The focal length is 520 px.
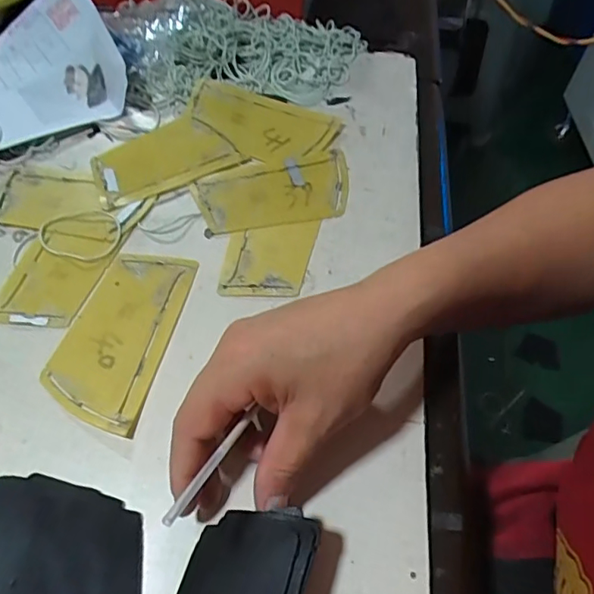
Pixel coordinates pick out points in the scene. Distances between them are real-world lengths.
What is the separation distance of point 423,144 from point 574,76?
1.089m

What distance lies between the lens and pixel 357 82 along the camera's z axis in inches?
18.65

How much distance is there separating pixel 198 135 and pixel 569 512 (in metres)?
0.353

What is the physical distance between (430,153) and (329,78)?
4.71 inches

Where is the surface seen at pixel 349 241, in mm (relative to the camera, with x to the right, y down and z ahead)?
(38, -40, 372)

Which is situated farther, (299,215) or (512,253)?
(299,215)

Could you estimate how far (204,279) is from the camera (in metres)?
0.354

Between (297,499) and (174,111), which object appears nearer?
(297,499)

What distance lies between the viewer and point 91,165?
0.399 meters

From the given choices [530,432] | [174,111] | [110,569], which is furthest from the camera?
[530,432]

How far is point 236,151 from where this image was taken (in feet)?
1.352

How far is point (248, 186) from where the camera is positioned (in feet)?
1.296

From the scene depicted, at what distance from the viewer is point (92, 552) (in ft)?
0.842

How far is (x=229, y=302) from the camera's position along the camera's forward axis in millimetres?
344

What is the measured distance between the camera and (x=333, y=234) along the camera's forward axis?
0.377m

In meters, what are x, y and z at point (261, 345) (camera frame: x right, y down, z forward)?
(-0.017, 0.022, 0.243)

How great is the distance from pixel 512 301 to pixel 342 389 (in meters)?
0.124

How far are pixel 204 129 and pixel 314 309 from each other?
0.759ft

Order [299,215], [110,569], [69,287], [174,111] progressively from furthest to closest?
[174,111] > [299,215] > [69,287] > [110,569]

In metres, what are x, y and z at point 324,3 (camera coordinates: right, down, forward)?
(0.036, -0.383, 0.680)

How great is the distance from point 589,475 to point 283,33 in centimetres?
43.5

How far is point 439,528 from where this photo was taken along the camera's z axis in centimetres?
27.9

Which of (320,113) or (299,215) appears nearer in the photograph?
(299,215)
